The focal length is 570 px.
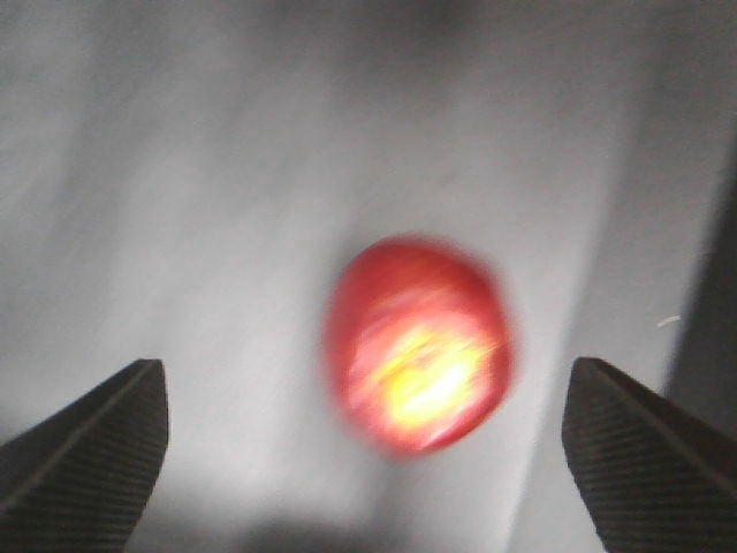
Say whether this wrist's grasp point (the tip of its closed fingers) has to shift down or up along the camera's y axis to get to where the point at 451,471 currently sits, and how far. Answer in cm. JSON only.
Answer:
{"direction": "down", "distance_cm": 6.5}

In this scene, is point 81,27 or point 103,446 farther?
point 81,27

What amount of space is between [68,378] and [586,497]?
0.24m

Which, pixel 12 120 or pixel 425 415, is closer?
pixel 425 415

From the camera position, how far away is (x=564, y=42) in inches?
9.79

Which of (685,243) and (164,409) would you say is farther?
(685,243)

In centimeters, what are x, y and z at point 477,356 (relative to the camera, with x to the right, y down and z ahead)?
(3.6, 3.3, 19.0)

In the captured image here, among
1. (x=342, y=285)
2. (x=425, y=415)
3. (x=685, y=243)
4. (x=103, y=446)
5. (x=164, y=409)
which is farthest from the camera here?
(x=685, y=243)

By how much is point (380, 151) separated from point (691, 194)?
13.5 cm

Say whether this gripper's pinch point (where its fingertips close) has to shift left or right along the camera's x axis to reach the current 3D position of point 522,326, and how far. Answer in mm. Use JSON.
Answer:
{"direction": "right", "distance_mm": 67}

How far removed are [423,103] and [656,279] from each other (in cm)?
12.7

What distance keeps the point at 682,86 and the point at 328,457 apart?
22.3 cm

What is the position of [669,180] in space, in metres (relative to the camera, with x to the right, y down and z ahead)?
(0.129, -0.034, 0.248)

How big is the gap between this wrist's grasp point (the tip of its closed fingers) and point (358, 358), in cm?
7.4

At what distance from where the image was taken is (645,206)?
249 millimetres

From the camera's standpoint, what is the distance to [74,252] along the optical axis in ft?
0.86

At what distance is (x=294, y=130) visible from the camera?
10.08 inches

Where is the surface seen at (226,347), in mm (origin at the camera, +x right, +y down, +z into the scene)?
(-65, 40, 260)

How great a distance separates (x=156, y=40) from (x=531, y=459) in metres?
0.25

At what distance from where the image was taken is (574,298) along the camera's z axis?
9.90 inches

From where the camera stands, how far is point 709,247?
0.25 m

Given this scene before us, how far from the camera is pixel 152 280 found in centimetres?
26.1

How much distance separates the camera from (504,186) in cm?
25.2

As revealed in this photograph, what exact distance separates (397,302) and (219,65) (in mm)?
140

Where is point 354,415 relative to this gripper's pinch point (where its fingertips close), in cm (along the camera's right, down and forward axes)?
(-0.5, 2.2, 6.9)

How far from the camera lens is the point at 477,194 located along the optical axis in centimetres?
25.2

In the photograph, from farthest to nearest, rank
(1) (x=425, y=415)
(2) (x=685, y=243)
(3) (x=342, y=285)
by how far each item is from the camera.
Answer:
1. (2) (x=685, y=243)
2. (3) (x=342, y=285)
3. (1) (x=425, y=415)
